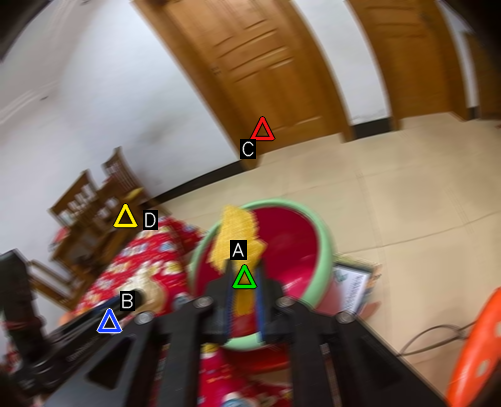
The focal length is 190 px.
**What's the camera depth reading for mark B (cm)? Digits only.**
10.6

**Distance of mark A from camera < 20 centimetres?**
yes

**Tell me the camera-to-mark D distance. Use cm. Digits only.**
143.7

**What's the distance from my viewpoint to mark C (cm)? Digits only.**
163.9

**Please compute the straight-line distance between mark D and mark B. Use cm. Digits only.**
162.7

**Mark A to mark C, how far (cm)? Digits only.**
174.0

